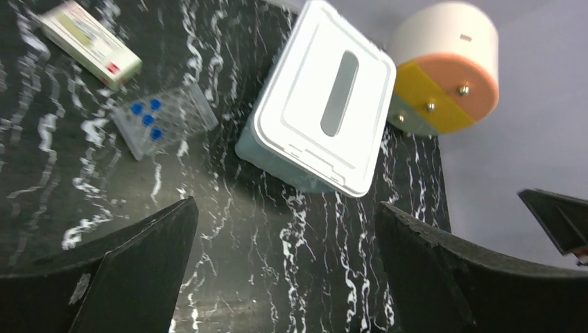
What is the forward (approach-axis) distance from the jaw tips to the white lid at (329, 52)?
Approx. 373 mm.
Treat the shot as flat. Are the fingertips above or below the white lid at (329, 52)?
Below.
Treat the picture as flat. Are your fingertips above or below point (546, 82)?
Below.
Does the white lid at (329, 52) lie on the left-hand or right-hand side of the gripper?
Right.
